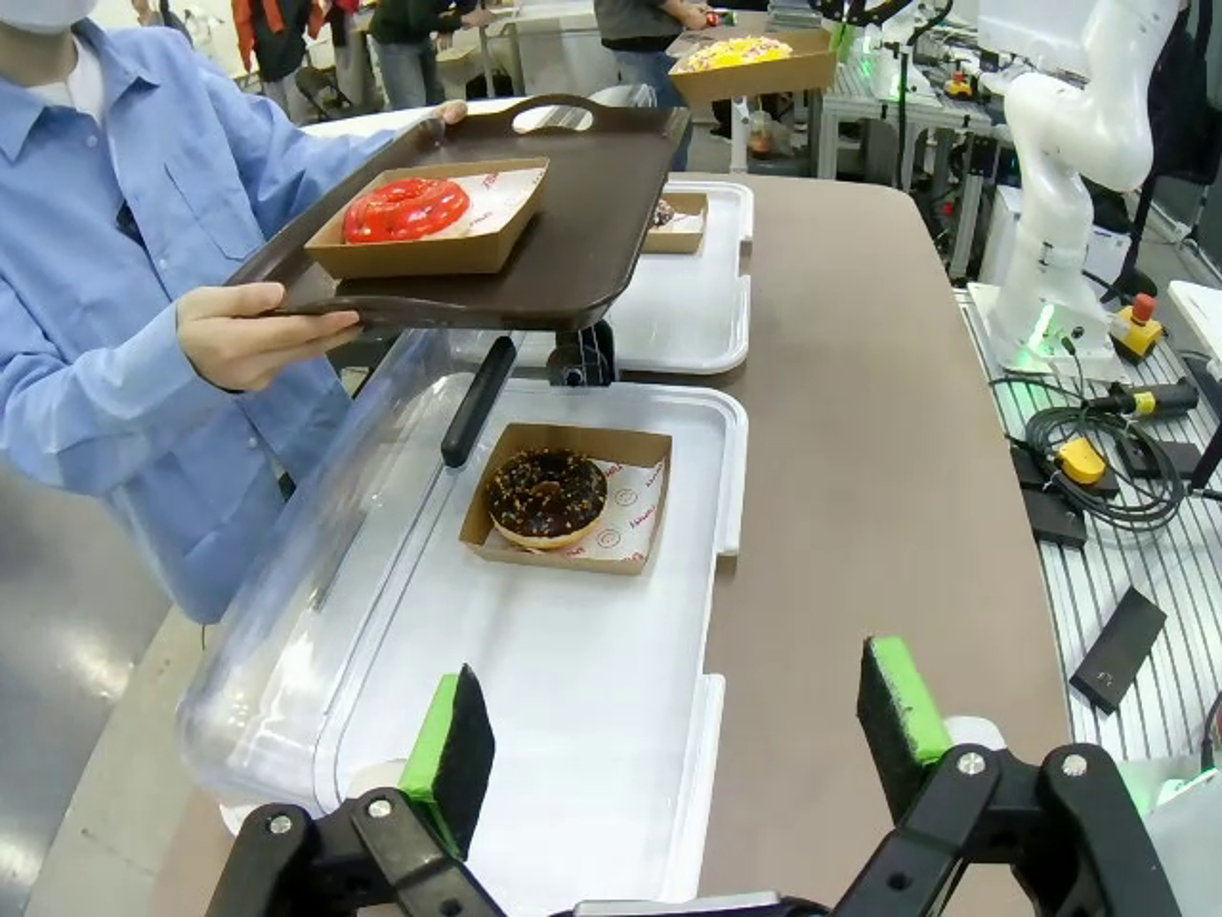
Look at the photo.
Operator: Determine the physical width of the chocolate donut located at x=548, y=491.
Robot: Around 9.3 cm
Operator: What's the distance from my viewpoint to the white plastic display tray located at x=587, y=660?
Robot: Around 45.3 cm
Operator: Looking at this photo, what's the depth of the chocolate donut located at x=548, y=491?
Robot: Around 54.3 cm
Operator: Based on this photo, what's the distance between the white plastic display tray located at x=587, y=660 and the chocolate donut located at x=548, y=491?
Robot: Around 14.6 cm
